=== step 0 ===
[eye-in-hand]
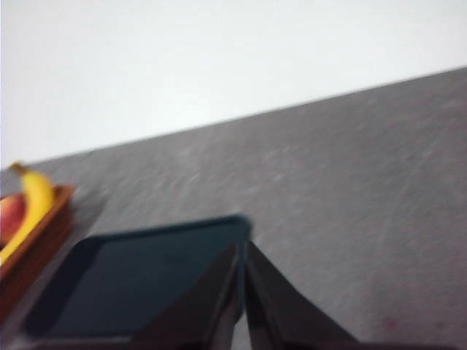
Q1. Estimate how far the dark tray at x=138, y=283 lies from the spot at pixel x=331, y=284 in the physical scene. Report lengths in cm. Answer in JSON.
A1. {"estimate_cm": 22}

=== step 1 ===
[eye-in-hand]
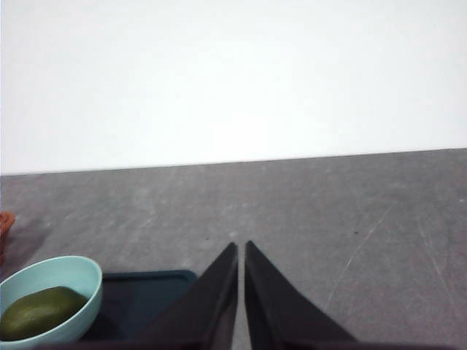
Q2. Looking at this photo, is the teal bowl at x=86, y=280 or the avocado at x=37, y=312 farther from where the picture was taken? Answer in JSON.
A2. {"estimate": "teal bowl"}

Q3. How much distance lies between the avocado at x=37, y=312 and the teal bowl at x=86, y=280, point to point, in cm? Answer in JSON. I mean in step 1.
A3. {"estimate_cm": 6}

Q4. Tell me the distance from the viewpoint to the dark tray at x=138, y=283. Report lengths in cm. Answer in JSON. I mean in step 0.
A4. {"estimate_cm": 39}

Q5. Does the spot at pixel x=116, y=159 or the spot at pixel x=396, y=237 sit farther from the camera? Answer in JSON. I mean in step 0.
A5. {"estimate": "spot at pixel x=116, y=159"}

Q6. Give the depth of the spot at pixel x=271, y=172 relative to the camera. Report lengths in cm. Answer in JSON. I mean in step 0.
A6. {"estimate_cm": 53}

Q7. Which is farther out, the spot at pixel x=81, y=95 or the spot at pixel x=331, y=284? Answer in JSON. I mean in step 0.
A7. {"estimate": "spot at pixel x=81, y=95"}

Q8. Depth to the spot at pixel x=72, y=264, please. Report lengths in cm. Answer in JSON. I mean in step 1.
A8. {"estimate_cm": 39}

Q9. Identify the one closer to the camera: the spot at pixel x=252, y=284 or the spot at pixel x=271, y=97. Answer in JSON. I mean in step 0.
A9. {"estimate": "spot at pixel x=252, y=284"}

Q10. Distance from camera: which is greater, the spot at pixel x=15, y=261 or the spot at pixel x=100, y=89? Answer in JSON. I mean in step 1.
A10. {"estimate": "spot at pixel x=100, y=89"}

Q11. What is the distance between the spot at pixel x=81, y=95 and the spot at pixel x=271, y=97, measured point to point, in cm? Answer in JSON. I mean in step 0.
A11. {"estimate_cm": 44}

